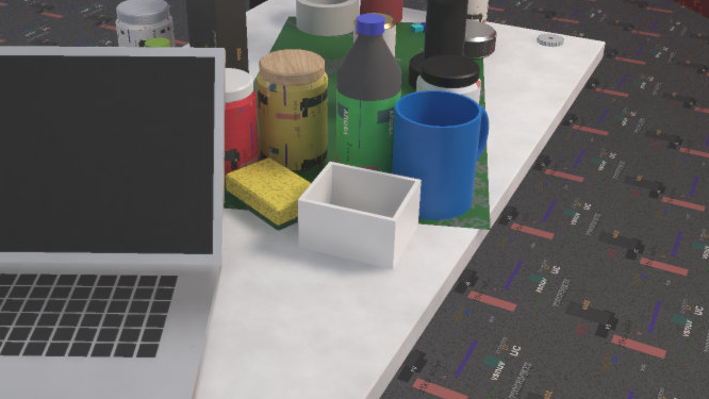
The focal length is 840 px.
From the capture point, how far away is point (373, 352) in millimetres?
720

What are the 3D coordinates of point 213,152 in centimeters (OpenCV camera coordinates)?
(-13.6, -4.5, 80.1)

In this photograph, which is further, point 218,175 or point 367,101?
point 367,101

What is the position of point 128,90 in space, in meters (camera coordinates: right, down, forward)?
(-0.218, -0.105, 0.799)

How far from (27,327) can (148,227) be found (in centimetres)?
14.5

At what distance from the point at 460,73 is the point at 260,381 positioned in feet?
1.467

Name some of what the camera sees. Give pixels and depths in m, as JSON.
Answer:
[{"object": "sponge", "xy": [267, 192], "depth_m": 0.887}, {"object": "mug", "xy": [440, 149], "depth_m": 0.852}, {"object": "gear", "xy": [550, 39], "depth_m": 1.339}]

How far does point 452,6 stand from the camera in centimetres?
111.3

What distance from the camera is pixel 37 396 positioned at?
64.9 centimetres

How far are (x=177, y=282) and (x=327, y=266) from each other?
5.78 inches

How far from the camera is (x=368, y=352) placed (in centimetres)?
71.9

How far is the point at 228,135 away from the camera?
913 mm

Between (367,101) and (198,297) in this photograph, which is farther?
(367,101)

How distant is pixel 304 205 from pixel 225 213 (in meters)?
0.123

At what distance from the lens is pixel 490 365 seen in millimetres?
1864

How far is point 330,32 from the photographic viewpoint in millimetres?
1355

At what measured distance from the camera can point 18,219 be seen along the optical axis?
0.797 meters
